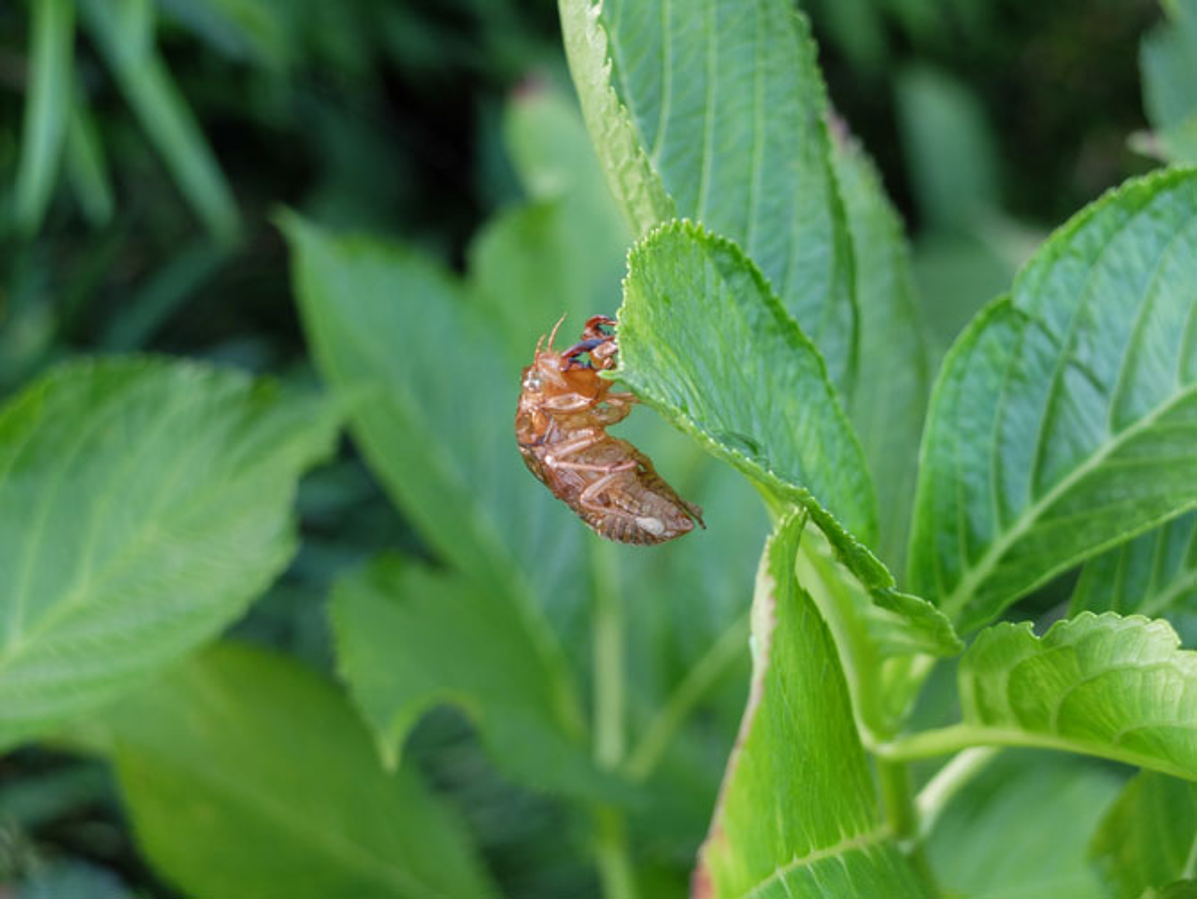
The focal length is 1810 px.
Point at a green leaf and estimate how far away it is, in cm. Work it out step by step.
Position in the image: (751, 390)
Edge pixels: (640, 243), (947, 651)
Size in the image = sqrt((947 - 640)**2 + (651 - 243)**2) = 511 px
True size ~ 5.1 cm
Depth = focal length * true size / size in the image = 1810 * 5.1 / 511 = 18.1 cm
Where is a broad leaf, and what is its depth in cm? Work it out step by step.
Position in the image: (885, 347)
Edge pixels: (853, 140), (899, 579)
Size in the image = sqrt((899 - 853)**2 + (579 - 140)**2) = 441 px
True size ~ 5.8 cm
Depth = focal length * true size / size in the image = 1810 * 5.8 / 441 = 23.8 cm
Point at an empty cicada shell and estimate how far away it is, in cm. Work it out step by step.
Position in the image: (588, 445)
Edge pixels: (540, 338), (647, 542)
Size in the image = sqrt((647 - 540)**2 + (542 - 338)**2) = 230 px
True size ~ 3.0 cm
Depth = focal length * true size / size in the image = 1810 * 3.0 / 230 = 23.6 cm
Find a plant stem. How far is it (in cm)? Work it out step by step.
Position in the image: (608, 660)
Edge pixels: (604, 544), (611, 769)
Size in the image = sqrt((611 - 604)**2 + (769 - 544)**2) = 225 px
True size ~ 3.8 cm
Depth = focal length * true size / size in the image = 1810 * 3.8 / 225 = 30.6 cm
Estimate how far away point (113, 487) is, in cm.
27.3
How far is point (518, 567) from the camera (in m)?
0.313
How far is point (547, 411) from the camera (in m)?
0.240
